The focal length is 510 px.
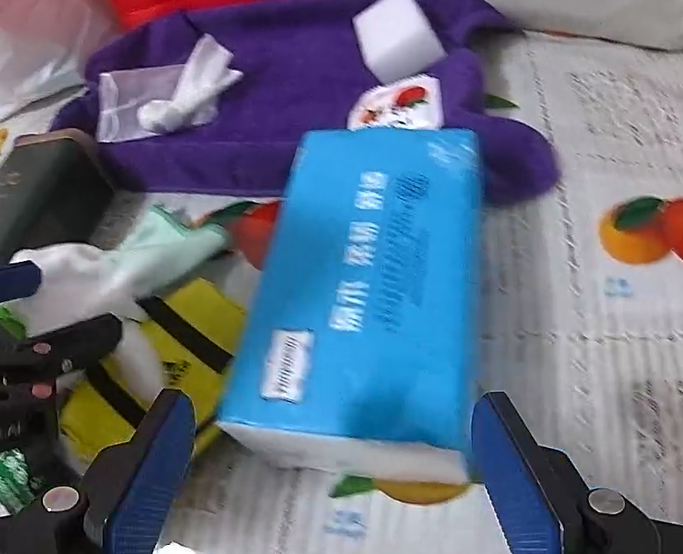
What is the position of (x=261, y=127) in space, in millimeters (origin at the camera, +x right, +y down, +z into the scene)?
(-57, -108, 351)

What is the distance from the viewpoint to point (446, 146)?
8.84 inches

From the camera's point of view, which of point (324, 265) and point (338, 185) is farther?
point (338, 185)

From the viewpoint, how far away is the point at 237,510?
0.204m

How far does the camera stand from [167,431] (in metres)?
0.099

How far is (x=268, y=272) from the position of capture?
0.207 meters

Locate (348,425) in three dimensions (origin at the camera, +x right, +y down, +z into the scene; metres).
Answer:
(0.003, 0.049, 0.162)

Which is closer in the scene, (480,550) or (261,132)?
(480,550)

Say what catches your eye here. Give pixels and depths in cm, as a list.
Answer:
- blue tissue pack [365, 286]: 18.9 cm
- purple cloth [291, 96]: 36.7 cm

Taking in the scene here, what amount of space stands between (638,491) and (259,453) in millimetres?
161

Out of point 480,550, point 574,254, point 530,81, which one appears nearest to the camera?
point 480,550

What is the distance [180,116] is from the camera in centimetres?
36.2

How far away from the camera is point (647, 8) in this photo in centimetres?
31.2

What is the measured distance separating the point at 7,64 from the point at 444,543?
55.9 cm

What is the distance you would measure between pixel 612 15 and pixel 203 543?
0.451 metres

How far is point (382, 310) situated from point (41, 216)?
9.09 inches

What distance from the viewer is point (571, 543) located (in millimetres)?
67

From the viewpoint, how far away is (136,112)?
375 mm
